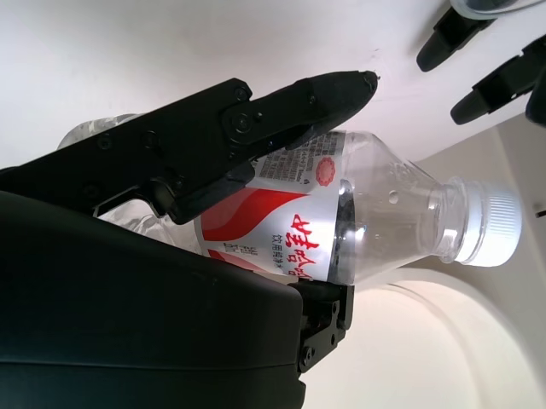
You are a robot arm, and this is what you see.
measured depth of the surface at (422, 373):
78.6 cm
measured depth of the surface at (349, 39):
24.9 cm
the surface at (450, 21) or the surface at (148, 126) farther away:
The surface at (450, 21)
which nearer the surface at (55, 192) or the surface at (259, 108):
The surface at (55, 192)
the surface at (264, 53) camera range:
24.3 cm
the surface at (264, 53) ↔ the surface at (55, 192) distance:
21.1 cm
